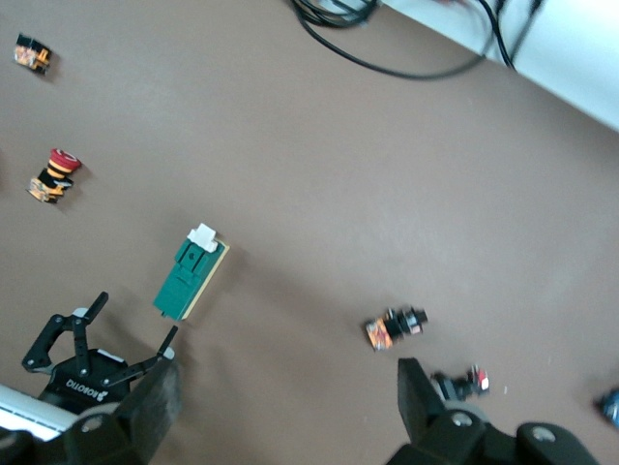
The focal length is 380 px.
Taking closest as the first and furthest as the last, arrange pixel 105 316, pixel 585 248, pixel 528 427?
pixel 528 427, pixel 585 248, pixel 105 316

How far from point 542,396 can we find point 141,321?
544mm

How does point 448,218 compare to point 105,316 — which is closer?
point 448,218

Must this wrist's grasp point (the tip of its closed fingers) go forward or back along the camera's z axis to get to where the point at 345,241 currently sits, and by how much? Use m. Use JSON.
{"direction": "forward", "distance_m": 0.341}

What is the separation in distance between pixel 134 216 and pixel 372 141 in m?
0.357

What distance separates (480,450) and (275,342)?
0.435 m

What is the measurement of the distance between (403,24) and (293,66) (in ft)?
0.529

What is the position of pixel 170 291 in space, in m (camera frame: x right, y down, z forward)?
(-0.190, 0.077, 0.501)

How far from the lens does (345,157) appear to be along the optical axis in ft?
1.675

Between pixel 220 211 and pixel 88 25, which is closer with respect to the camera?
pixel 220 211

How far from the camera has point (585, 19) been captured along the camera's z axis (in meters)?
0.440

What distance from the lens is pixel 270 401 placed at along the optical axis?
19.97 inches

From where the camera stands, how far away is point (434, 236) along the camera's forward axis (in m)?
0.491

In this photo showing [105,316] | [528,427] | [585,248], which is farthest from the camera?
[105,316]

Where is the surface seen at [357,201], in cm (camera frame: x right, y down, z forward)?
(6.1, -4.4, 50.6)

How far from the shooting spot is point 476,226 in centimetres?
48.5

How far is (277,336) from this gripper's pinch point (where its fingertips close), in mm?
358

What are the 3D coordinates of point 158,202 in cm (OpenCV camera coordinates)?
(-22.3, -4.5, 54.1)

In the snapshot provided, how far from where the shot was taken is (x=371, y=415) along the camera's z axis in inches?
19.28

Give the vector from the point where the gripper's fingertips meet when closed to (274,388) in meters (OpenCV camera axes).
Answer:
(-0.041, 0.151, 0.343)

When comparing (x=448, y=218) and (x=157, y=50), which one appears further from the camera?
(x=157, y=50)

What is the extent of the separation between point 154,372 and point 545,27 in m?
0.563

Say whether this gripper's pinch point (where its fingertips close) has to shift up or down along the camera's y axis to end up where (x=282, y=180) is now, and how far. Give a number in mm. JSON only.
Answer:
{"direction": "up", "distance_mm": 133}

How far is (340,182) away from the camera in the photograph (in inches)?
20.07

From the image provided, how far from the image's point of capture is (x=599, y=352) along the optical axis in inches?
18.08

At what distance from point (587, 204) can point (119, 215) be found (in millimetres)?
637

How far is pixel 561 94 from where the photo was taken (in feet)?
1.570
